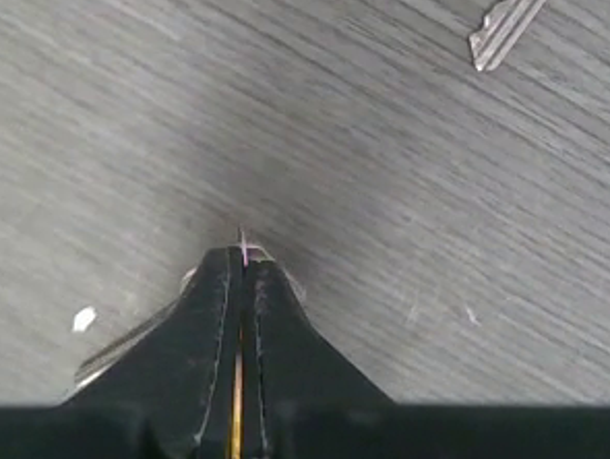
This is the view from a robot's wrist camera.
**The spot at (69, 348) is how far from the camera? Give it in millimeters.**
172 millimeters.

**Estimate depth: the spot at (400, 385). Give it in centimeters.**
17.6 centimeters.

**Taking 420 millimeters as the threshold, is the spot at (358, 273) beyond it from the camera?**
No.

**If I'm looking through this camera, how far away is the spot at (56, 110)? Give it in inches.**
6.4 inches.

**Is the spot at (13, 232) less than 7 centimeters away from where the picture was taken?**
No.

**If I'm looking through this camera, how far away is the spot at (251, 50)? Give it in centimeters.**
16.1 centimeters.

